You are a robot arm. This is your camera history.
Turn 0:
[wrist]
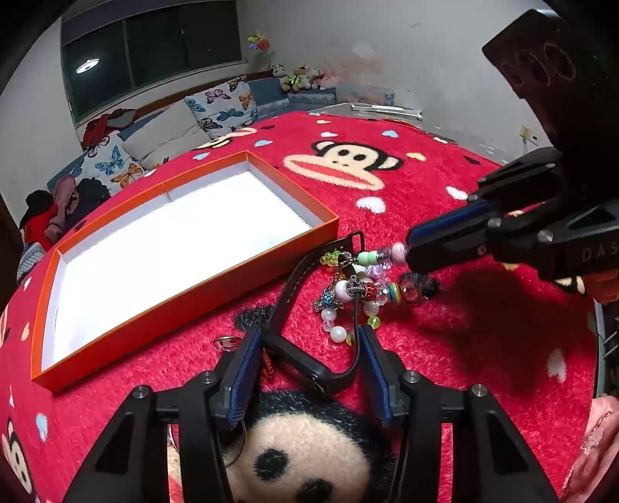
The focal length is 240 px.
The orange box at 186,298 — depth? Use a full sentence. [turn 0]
The camera sees the orange box at 186,298 at a depth of 13 cm.
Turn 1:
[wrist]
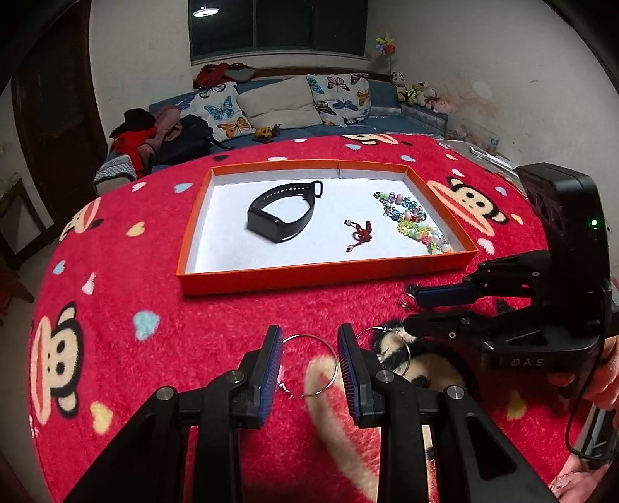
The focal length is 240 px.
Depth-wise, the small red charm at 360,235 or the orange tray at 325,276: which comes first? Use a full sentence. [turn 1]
Between the orange tray at 325,276 and the small red charm at 360,235, the nearer to the camera turns out to be the orange tray.
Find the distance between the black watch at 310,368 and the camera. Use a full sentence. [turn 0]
The black watch at 310,368 appears at a camera distance of 10 cm.
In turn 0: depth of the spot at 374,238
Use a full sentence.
The estimated depth of the spot at 374,238 from the camera is 20 cm.
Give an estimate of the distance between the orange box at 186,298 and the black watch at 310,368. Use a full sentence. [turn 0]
Measured point to point, the orange box at 186,298 and the black watch at 310,368 are 8 cm apart.
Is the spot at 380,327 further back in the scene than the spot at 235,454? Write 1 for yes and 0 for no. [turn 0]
1
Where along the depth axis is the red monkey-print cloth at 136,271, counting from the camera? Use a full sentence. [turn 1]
The distance between the lens and the red monkey-print cloth at 136,271 is 21 cm.
